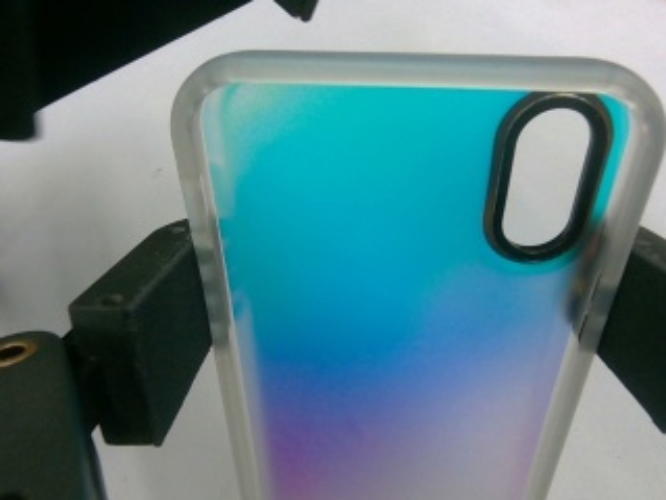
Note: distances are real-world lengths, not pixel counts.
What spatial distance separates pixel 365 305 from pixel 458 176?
28mm

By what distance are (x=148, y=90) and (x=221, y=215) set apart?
1.184 feet

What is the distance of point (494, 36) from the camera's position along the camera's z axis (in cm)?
32.8

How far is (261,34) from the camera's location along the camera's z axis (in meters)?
0.394

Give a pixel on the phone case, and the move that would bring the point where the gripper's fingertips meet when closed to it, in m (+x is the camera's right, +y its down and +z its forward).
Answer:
(390, 292), offset (-0.006, 0.001, -0.034)

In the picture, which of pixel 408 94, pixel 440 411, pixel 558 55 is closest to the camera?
pixel 408 94

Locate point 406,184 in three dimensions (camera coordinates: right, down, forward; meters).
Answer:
(0.011, -0.010, 0.068)

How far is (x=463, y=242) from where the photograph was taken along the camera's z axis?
0.235ft

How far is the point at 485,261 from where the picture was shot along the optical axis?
7.3 centimetres

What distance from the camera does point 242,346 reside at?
0.086 metres

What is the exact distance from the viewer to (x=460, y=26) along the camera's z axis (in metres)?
0.343

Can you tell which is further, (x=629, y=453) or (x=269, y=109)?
(x=629, y=453)

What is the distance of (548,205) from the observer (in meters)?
0.243

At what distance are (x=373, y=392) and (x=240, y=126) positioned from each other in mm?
56

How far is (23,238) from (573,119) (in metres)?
0.375

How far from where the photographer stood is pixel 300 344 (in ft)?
0.279

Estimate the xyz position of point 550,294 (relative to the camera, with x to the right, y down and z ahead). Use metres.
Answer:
(0.038, 0.008, 0.076)

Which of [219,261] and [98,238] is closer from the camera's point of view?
[219,261]
